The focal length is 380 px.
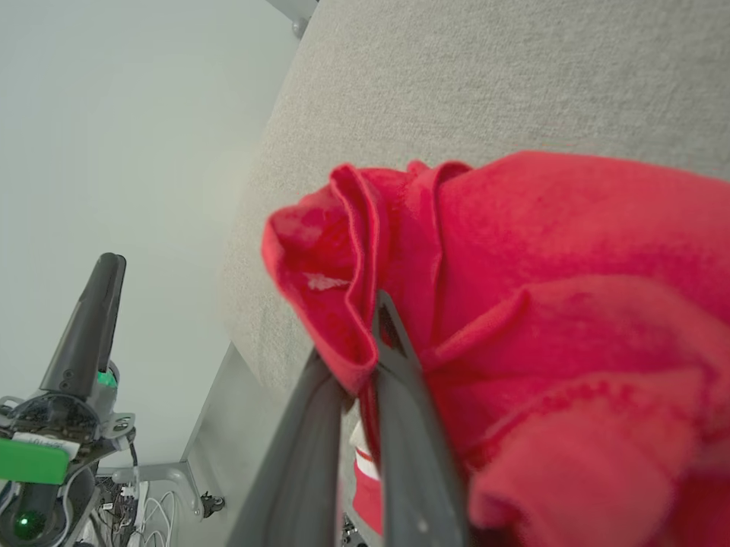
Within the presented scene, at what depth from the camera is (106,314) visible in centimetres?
21.7

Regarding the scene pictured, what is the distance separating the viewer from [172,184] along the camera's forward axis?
2.507 feet

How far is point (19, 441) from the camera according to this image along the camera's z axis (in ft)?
0.598

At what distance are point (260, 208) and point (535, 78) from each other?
295mm

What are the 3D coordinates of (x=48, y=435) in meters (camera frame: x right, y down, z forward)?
(-0.176, 0.090, 0.194)

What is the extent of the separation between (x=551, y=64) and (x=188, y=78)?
0.781 meters

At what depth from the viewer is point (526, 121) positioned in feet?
0.605

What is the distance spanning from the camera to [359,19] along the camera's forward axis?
1.213 feet

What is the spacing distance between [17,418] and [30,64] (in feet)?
2.273

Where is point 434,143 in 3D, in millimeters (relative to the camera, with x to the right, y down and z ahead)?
(42, -78, 226)

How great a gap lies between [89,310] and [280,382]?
0.450 ft

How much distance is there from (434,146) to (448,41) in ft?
0.271

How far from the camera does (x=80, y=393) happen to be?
20.6 cm

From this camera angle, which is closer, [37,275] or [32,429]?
[32,429]

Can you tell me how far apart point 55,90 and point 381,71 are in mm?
651

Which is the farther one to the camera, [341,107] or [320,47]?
[320,47]

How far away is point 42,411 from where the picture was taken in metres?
0.199

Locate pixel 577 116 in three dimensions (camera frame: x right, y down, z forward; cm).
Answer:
(9.3, -6.9, 16.6)

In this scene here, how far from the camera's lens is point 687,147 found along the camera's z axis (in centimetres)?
13.3

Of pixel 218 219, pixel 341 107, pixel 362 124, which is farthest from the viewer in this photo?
pixel 218 219

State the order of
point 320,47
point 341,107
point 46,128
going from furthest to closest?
point 46,128
point 320,47
point 341,107

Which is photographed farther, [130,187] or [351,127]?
[130,187]

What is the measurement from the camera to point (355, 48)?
0.350 metres
